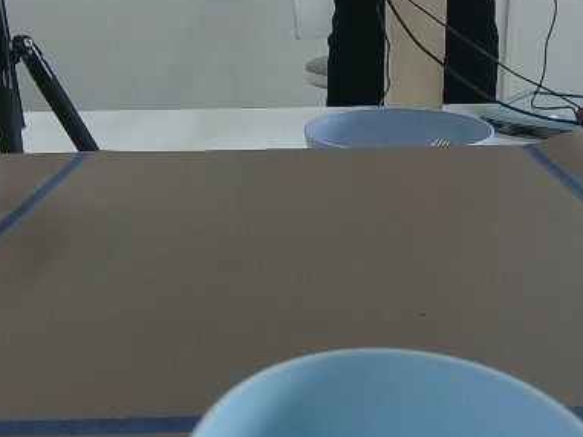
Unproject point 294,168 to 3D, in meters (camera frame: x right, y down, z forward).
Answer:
(0.003, -0.041, 0.589)

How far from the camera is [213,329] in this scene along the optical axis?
343mm

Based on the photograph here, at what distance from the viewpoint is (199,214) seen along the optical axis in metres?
0.493

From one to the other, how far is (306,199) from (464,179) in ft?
0.426

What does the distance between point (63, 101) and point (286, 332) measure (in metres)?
0.600

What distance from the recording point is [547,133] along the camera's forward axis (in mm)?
1051

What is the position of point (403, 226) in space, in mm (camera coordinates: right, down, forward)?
(73, 5, 460)

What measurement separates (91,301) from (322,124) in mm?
443

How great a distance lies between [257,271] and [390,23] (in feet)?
2.836

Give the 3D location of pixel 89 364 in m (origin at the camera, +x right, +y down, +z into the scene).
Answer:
(-0.088, 0.064, 0.318)

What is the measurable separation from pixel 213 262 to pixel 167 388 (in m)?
0.128

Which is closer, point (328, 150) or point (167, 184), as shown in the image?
point (167, 184)

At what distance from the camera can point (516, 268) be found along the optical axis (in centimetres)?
39.5

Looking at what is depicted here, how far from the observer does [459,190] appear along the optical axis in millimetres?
526

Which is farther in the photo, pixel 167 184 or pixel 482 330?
pixel 167 184

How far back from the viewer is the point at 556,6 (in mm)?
2388

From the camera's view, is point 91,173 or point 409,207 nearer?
point 409,207

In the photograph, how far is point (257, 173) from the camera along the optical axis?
0.578 meters

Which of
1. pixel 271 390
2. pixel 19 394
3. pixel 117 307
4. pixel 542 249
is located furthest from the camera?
pixel 542 249

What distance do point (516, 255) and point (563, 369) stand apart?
11.9 centimetres

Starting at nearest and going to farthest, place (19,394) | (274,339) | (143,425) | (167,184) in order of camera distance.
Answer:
(143,425)
(19,394)
(274,339)
(167,184)

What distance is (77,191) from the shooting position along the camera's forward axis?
548 millimetres

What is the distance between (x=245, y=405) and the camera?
172 mm
